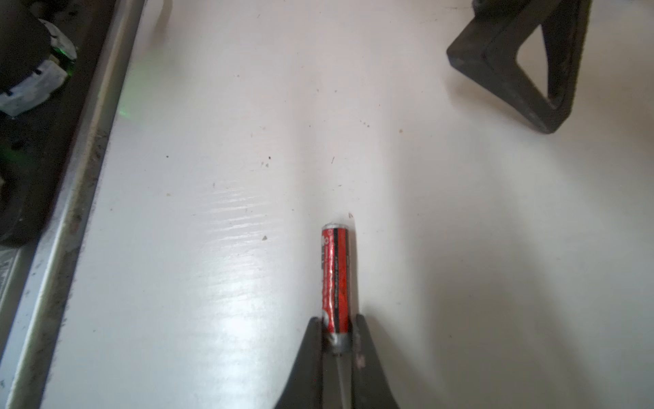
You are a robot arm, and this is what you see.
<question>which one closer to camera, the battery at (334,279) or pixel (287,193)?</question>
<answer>The battery at (334,279).</answer>
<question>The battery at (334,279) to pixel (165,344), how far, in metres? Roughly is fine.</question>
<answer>0.08 metres.</answer>
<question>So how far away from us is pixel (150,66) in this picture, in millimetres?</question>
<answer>161 millimetres.</answer>
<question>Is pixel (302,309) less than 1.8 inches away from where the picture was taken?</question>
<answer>No.</answer>
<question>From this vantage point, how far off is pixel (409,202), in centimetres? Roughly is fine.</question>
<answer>12 centimetres.</answer>
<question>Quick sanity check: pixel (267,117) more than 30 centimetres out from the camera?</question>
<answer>No.</answer>
